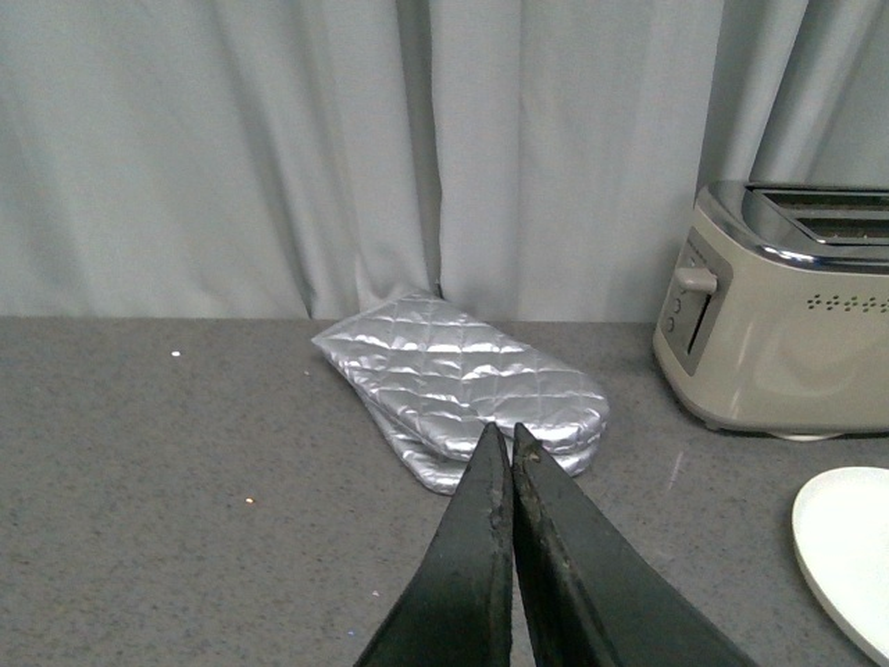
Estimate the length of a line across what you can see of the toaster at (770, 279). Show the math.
True size ≈ 22.0 cm
Endpoints: (770, 185), (770, 432)
Size in pixels = 432 − 185 = 247 px
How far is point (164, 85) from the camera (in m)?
0.49
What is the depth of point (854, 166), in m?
0.57
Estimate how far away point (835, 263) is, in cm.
38.6
